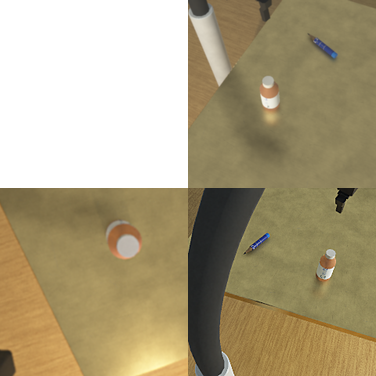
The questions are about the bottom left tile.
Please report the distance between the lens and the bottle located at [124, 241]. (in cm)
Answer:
Estimated at 31.8 centimeters.
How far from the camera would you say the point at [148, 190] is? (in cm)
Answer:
40.9 centimeters or so.
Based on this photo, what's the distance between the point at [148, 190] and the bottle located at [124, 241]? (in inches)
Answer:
Estimated: 5.9 inches.
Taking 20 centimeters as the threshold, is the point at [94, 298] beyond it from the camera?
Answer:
Yep.
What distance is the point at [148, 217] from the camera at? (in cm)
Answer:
The point at [148, 217] sits about 42.4 centimeters away.
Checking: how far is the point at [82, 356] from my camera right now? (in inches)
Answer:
Somewhere near 20.5 inches.
